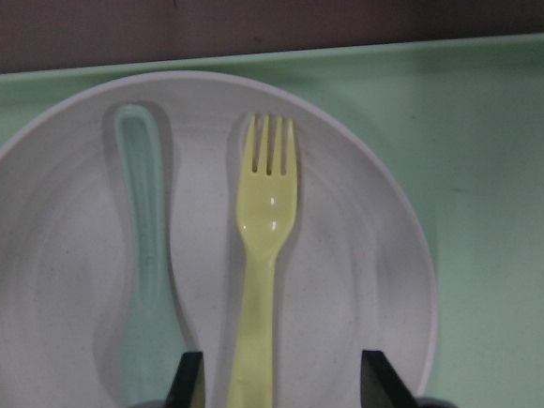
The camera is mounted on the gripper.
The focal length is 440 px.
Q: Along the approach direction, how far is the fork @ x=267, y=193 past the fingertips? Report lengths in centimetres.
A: 3.2 cm.
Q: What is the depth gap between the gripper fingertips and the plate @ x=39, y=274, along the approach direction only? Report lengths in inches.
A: 1.4 in.
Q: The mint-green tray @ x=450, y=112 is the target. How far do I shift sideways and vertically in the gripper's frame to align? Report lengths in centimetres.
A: 7.6 cm to the right and 10.1 cm up.
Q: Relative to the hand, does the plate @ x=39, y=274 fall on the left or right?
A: Left.
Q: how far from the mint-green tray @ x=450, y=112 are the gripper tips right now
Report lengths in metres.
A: 0.133 m.
